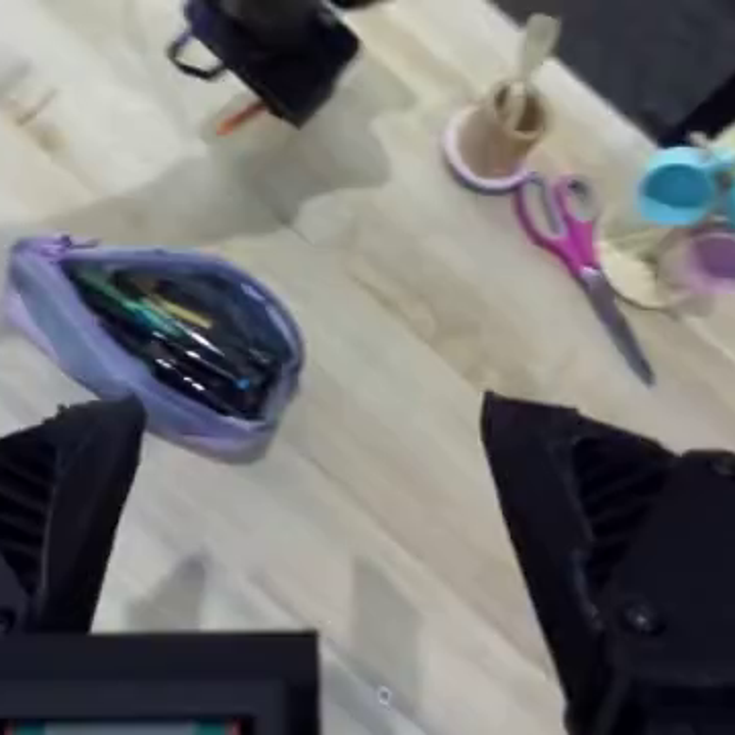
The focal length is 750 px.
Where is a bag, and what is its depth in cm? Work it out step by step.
Location: (56, 317)
Edges: (11, 257), (290, 396)
Size in the image = √((290 − 11)² + (396 − 257)²) = 312 px
Physical size ≈ 20.7 cm
Distance from the camera = focal length × physical size ÷ size in the image = 750 × 20.7 ÷ 312 = 49.8 cm
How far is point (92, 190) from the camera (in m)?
0.582
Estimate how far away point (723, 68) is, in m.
1.911
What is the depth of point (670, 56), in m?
1.887
